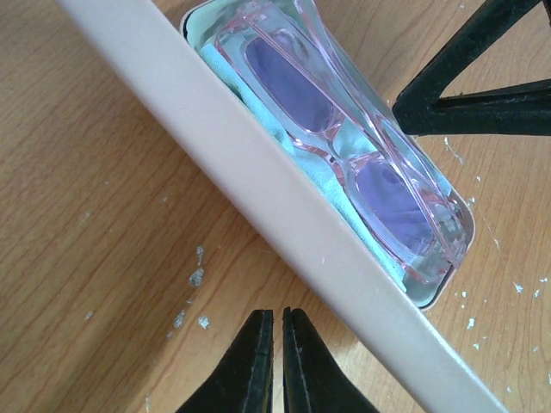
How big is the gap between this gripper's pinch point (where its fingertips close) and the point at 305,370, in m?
0.034

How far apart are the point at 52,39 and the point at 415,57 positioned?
192mm

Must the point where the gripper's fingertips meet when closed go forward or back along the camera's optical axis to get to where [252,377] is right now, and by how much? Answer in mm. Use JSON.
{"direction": "back", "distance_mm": 33}

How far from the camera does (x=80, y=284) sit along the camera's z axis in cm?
11.1

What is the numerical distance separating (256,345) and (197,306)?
2.34 inches

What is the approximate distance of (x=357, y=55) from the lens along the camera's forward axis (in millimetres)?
187

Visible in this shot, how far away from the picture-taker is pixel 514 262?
0.204 meters

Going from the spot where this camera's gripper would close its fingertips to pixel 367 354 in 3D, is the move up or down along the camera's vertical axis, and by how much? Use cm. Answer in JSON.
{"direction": "down", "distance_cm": 3.1}

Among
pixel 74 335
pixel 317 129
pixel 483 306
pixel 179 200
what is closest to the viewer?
pixel 74 335

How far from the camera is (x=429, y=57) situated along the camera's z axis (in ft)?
0.698

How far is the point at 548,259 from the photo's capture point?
0.219 m

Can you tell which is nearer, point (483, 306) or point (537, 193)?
point (483, 306)

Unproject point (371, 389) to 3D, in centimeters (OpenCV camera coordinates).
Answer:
(4.4, 8.0, 14.7)

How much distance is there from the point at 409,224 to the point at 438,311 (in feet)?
0.183

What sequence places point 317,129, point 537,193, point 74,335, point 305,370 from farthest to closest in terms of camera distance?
point 537,193, point 317,129, point 74,335, point 305,370

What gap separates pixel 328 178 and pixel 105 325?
10.2 cm

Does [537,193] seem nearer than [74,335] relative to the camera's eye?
No

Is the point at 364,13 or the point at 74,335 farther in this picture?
the point at 364,13

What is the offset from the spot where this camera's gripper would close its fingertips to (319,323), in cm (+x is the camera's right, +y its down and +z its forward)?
(1.9, 1.5, 4.9)

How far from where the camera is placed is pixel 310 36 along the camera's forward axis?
0.150m

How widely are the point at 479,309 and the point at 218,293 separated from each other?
0.148 meters

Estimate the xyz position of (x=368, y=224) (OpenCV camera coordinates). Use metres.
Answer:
(0.042, 0.007, 0.148)

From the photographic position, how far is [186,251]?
0.128 m

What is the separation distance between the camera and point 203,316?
12.5cm

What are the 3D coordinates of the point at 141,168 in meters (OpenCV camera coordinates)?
(-0.050, -0.015, 0.127)

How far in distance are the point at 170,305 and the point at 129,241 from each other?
28mm

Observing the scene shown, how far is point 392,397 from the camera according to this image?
151mm
